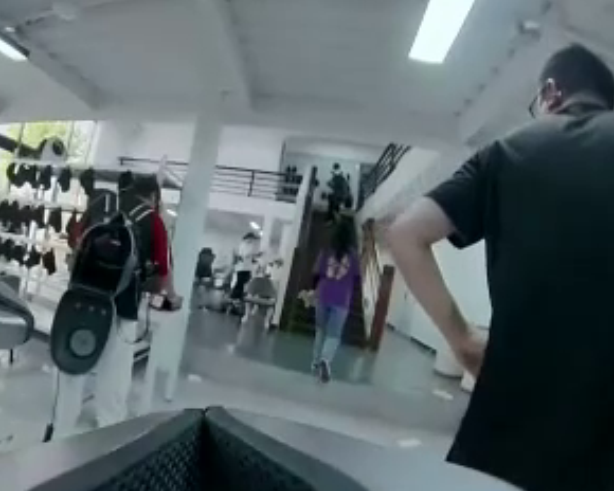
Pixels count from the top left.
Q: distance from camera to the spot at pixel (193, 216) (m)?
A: I'd say 2.941 metres.
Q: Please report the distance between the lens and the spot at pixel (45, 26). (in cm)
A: The spot at pixel (45, 26) sits about 166.3 centimetres away.
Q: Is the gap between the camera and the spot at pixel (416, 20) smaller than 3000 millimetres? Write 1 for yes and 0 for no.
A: 1
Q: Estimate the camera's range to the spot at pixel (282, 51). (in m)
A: Approximately 2.293 metres.
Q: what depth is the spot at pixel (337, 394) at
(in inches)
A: It's 116.4 inches away.
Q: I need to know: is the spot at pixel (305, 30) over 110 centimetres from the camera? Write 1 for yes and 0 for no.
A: 1
